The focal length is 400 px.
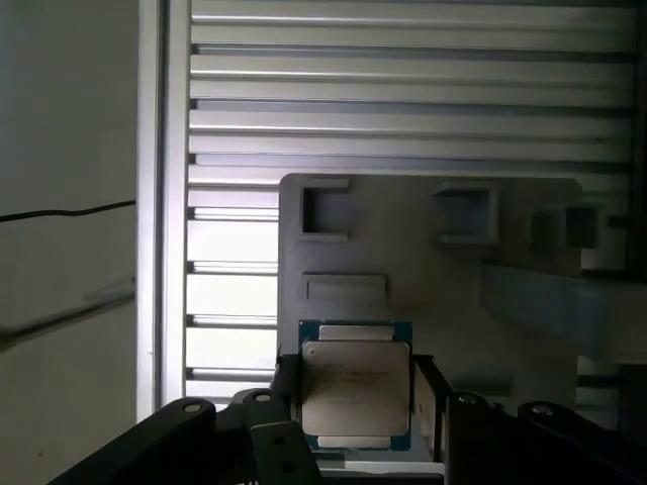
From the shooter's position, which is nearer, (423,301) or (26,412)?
(423,301)

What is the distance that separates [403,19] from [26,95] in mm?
1256

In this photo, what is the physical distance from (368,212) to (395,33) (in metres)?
0.132

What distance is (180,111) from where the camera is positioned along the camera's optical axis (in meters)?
0.290

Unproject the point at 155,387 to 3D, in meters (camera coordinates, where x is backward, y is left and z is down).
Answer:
(-0.295, 0.126, 0.104)

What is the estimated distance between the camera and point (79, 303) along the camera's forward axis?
3.707 ft

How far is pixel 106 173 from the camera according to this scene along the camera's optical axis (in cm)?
112.6

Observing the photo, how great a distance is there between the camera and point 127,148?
1.124 meters

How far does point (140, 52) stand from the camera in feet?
0.947

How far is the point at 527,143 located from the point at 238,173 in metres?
0.211

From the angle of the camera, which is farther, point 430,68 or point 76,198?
point 76,198

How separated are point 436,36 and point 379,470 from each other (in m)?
0.320

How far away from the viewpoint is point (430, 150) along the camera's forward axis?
0.289 m

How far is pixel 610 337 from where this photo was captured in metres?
0.149

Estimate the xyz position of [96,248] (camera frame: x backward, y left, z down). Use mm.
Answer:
(-1128, 648, 2)

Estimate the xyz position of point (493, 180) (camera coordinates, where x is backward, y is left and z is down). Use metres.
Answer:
(-0.283, -0.121, -0.048)

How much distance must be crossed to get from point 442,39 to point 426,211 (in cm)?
12.5

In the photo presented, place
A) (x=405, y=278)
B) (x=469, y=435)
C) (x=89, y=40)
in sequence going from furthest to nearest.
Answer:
(x=89, y=40)
(x=405, y=278)
(x=469, y=435)

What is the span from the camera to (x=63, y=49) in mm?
1115

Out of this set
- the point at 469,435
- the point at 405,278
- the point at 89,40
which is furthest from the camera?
the point at 89,40

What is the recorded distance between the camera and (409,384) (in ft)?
0.525

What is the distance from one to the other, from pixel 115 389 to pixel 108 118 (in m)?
0.772
